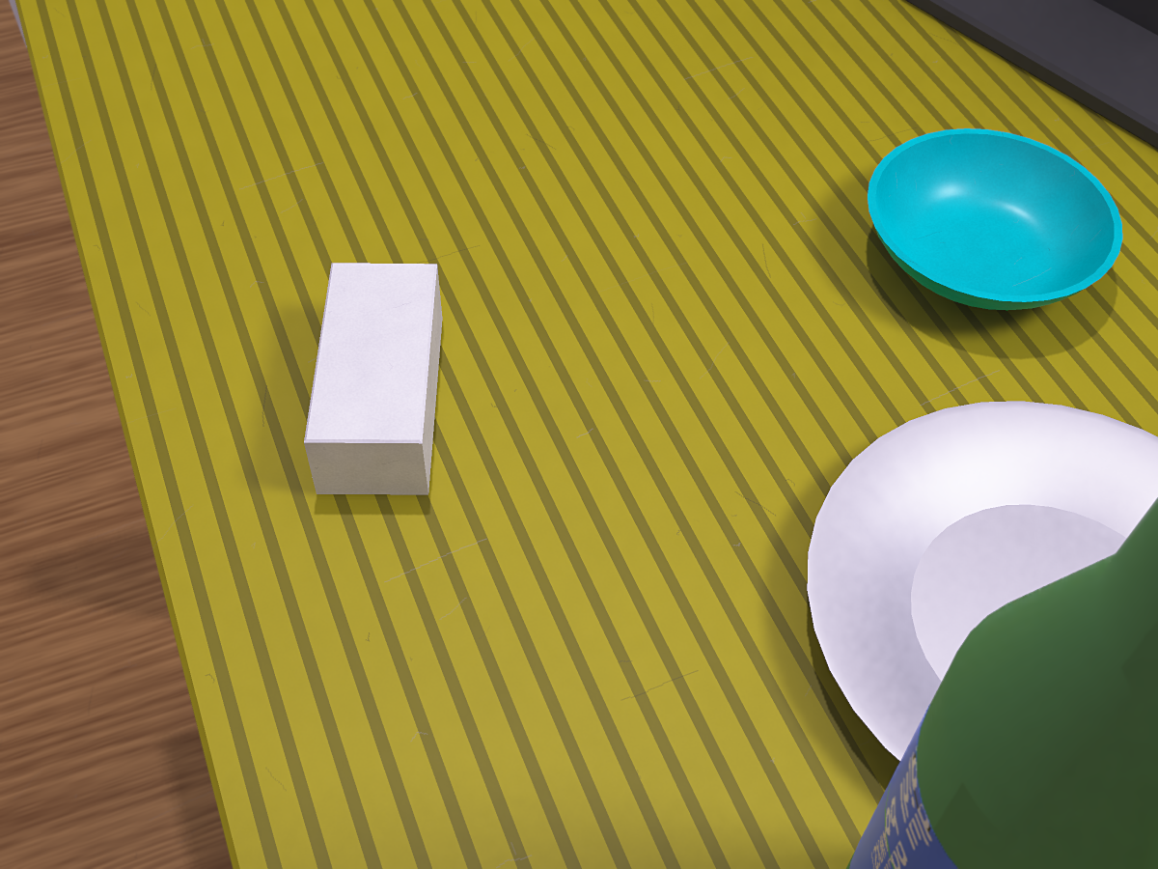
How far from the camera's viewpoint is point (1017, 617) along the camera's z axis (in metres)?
0.23

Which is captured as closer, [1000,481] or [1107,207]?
[1000,481]

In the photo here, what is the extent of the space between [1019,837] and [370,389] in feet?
0.85

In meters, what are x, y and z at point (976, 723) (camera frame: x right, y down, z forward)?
(0.069, 0.050, 0.226)

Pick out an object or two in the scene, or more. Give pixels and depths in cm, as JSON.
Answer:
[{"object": "bowl", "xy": [993, 218], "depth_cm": 51.1}]

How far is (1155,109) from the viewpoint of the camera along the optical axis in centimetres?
54.5

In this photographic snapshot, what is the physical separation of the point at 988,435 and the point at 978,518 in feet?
0.10

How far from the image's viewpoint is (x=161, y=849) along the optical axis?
1146 mm

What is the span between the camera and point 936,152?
51.2 centimetres

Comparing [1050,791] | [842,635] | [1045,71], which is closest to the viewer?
[1050,791]

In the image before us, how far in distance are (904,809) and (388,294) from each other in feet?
0.84

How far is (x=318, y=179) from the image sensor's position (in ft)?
1.72

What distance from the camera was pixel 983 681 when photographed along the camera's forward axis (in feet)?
0.75

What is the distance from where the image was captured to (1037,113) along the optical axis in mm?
557

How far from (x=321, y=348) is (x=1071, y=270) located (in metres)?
0.27

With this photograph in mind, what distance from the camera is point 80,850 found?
114.4 cm

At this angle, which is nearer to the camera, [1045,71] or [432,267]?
[432,267]

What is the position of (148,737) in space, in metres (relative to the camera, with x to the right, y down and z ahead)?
(-0.397, 0.279, 1.209)
